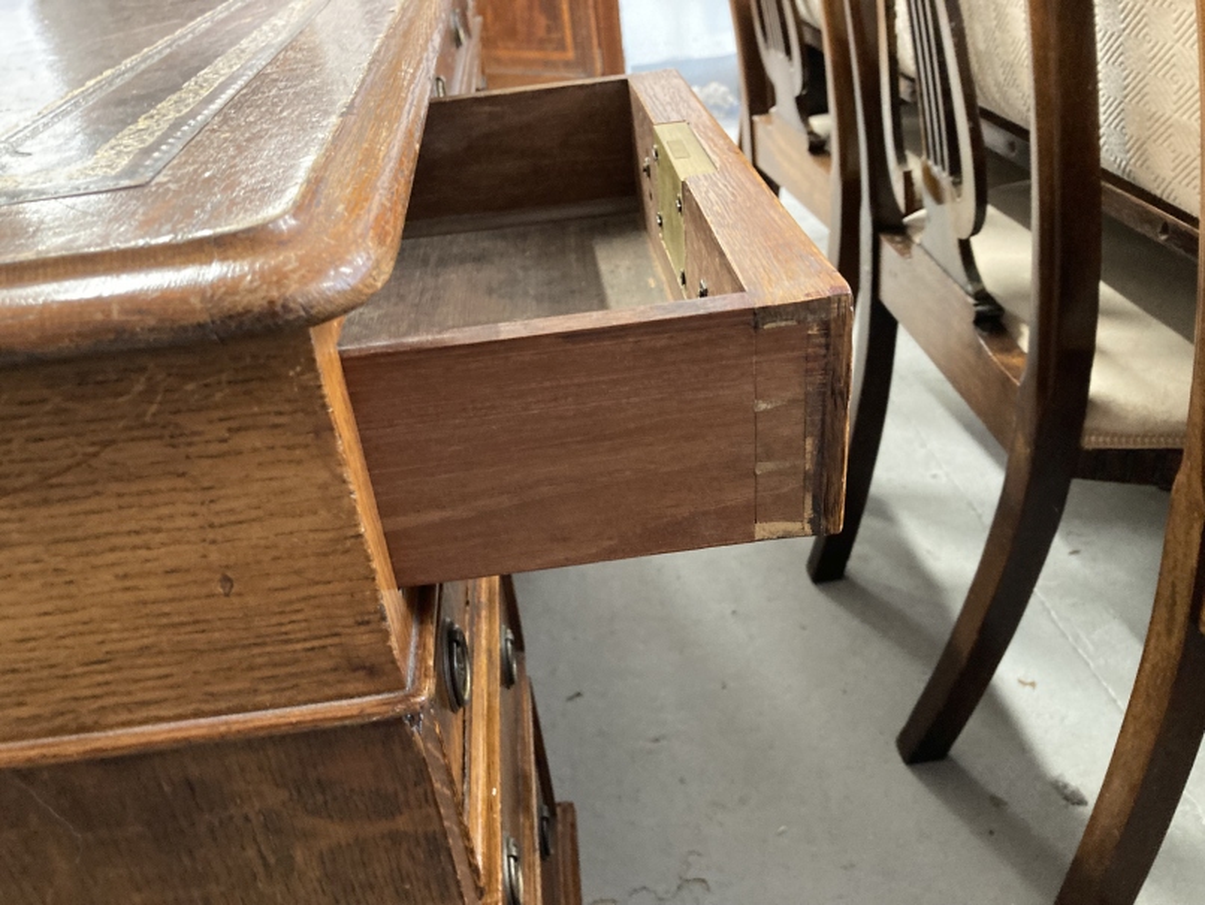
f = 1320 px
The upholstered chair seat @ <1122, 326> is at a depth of 47 in.
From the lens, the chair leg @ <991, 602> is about 50 in away.
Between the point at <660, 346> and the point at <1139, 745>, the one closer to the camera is the point at <660, 346>.
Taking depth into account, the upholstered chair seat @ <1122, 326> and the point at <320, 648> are 32 in apart.
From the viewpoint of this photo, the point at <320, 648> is 28 in away.
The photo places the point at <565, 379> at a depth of 28 in.
